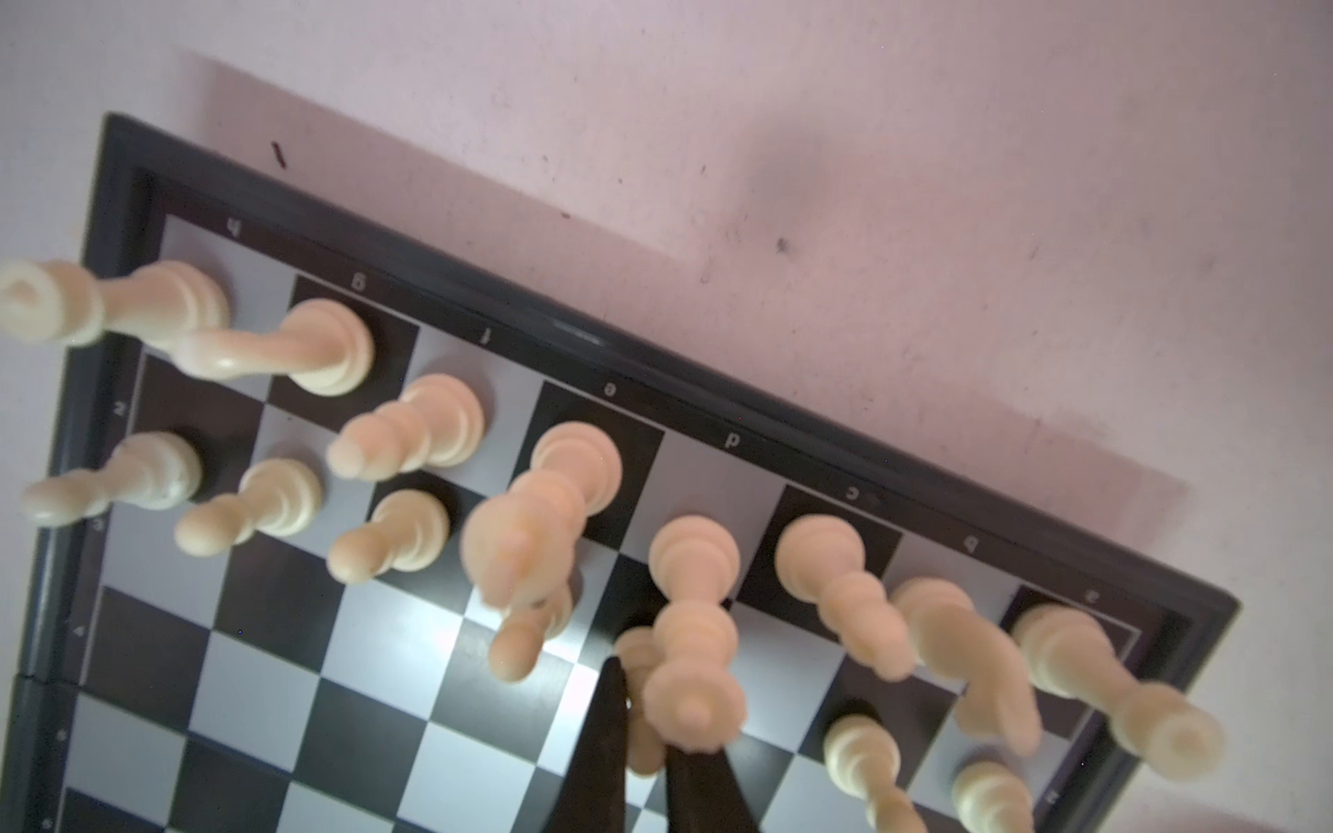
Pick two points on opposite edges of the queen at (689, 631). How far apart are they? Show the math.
Physical span ≈ 4.0 cm
Endpoints: (684, 515), (696, 751)
Span in the image = √((696 - 684)² + (751 - 515)²) = 236 px
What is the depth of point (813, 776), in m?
0.109
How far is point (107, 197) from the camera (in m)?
0.094
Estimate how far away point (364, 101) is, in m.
0.109
